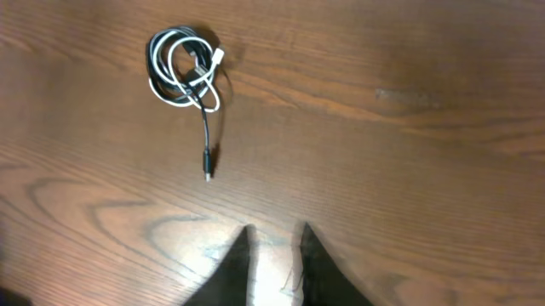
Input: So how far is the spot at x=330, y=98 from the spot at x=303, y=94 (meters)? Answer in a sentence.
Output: The vector from the spot at x=330, y=98 to the spot at x=303, y=94 has a length of 0.038 m.
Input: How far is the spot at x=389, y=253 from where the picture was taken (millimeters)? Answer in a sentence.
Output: Measured from the camera, the spot at x=389, y=253 is 350 mm away.
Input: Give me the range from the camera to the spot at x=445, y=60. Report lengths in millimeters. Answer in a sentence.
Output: The spot at x=445, y=60 has a depth from the camera of 364 mm.
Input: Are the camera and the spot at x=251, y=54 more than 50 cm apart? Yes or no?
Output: no
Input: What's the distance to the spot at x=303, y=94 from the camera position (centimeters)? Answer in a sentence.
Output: In this image, the depth of the spot at x=303, y=94 is roughly 38.5 cm.
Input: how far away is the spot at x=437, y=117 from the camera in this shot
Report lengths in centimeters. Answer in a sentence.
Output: The camera sees the spot at x=437, y=117 at a depth of 35.8 cm.
